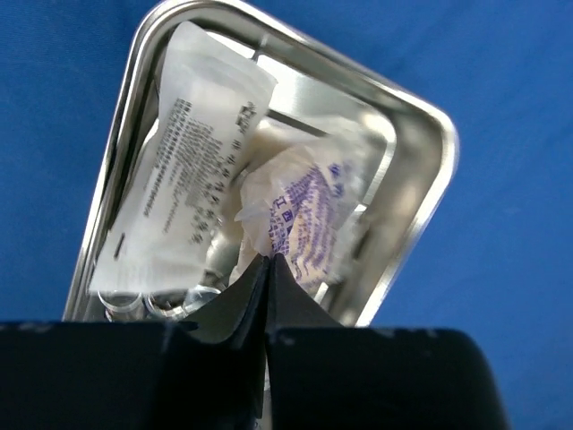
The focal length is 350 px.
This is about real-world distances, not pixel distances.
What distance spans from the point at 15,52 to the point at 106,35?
0.037 meters

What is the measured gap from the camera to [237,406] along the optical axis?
6.4 centimetres

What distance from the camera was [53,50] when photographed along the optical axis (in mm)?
149

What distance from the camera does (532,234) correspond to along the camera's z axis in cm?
28.2

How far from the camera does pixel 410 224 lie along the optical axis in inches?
7.59

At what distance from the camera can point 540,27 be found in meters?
0.208

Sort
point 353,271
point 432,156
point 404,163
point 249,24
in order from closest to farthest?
point 249,24
point 432,156
point 404,163
point 353,271

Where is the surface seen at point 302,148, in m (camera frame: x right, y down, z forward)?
(0.009, -0.036, 0.178)

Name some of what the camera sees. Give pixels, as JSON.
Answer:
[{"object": "purple-printed clear packet", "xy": [310, 205]}]

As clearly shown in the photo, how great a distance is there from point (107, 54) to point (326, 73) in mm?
102

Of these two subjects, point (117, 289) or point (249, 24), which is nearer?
point (249, 24)

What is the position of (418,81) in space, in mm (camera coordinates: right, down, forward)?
(77, -79, 202)

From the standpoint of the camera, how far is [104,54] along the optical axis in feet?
0.505

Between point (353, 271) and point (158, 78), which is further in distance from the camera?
point (353, 271)

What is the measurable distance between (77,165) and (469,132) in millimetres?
228

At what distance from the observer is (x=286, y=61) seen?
6.87 inches

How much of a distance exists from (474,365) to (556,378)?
0.495 metres

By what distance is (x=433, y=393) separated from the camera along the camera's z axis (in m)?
0.029
